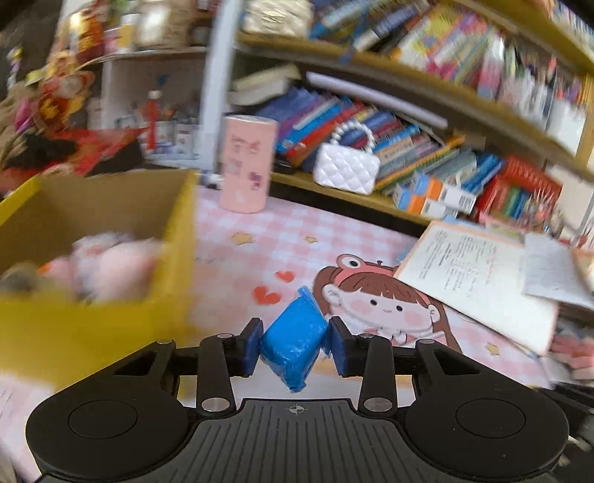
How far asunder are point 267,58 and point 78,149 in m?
0.52

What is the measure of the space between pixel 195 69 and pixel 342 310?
0.87m

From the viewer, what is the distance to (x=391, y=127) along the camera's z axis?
20.97 inches

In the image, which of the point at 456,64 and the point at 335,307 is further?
the point at 456,64

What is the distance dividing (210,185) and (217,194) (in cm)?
3.4

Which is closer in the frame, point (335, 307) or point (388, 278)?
point (335, 307)

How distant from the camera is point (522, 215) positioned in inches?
20.58

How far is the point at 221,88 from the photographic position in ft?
1.55

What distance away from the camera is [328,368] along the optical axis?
25.6 cm

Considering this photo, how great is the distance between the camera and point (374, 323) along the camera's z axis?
321 millimetres

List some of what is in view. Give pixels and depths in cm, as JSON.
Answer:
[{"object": "white quilted purse", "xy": [347, 167], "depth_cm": 53.5}, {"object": "open yellow box", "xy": [174, 260], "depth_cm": 17.2}, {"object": "pink cylinder tin", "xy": [247, 163], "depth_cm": 43.5}, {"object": "blue wrapped block", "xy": [293, 340], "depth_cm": 12.8}]

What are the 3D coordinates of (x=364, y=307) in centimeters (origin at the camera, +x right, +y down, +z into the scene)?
(8.4, 6.4, 34.2)

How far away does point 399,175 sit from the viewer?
1.884ft

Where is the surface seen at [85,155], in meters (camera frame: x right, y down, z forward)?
(-0.507, -0.240, 0.482)

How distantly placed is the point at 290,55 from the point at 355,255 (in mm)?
473

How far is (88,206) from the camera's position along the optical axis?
0.28 m

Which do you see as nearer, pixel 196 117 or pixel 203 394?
pixel 203 394

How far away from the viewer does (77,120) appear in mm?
605
